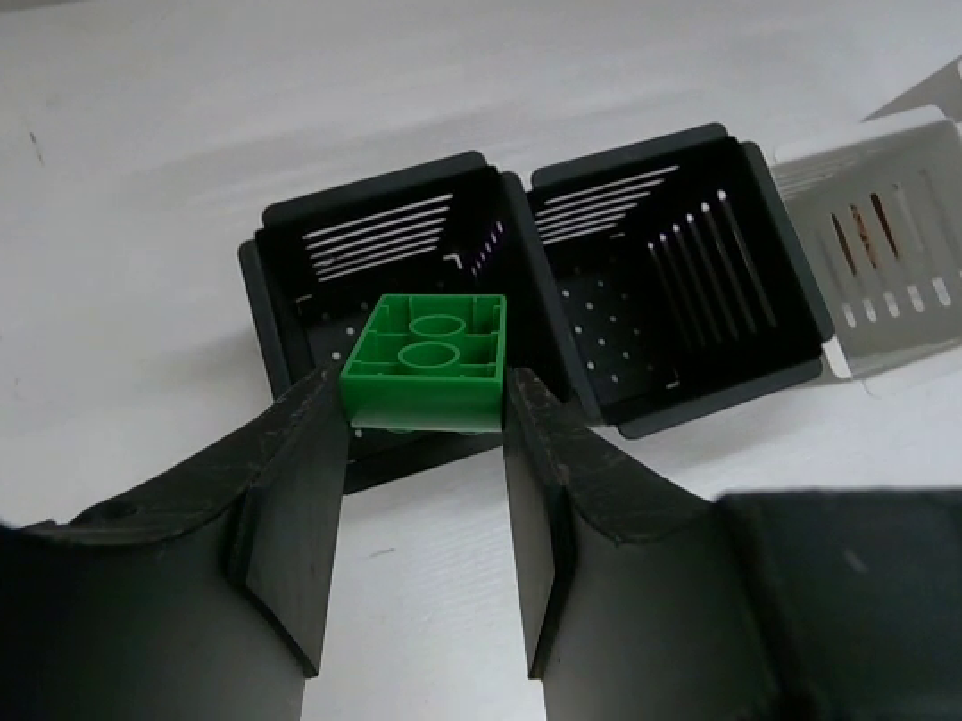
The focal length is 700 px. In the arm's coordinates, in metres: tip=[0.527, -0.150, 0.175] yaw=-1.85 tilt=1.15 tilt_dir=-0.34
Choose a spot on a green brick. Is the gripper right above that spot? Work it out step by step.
Green brick: at (423, 368)
Going straight down, the gripper lands at: (424, 378)
Offset right in the image ≈ -0.001 m
Offset up in the image ≈ 0.001 m
Image right, in the arm's axes = (cos(yaw), sin(yaw)) = (cos(-1.85), sin(-1.85)) = (-0.276, -0.961)
Image up, in the arm's axes = (-sin(yaw), cos(yaw)) = (0.961, -0.276)
Move = offset right × image right + offset up × image up = -0.001 × (-0.276, -0.961) + 0.001 × (0.961, -0.276) = (0.001, 0.001) m
Target = tip + move = (0.527, -0.150) + (0.001, 0.001) = (0.528, -0.149) m
Length of the move = √(0.001² + 0.001²) = 0.001 m
Lined up (within 0.02 m)? 0.001 < 0.02, so yes
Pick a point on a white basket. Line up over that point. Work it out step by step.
White basket: at (893, 198)
Going straight down, the gripper lands at: (424, 378)
Offset right in the image ≈ 0.192 m
Offset up in the image ≈ 0.084 m
Image right, in the arm's axes = (cos(yaw), sin(yaw)) = (cos(-1.85), sin(-1.85)) = (-0.276, -0.961)
Image up, in the arm's axes = (-sin(yaw), cos(yaw)) = (0.961, -0.276)
Move = offset right × image right + offset up × image up = 0.192 × (-0.276, -0.961) + 0.084 × (0.961, -0.276) = (0.028, -0.208) m
Target = tip + move = (0.527, -0.150) + (0.028, -0.208) = (0.555, -0.358) m
Length of the move = √(0.028² + (-0.208)²) = 0.210 m
Lined up already (within 0.02 m)? 0.210 ≥ 0.02, so no
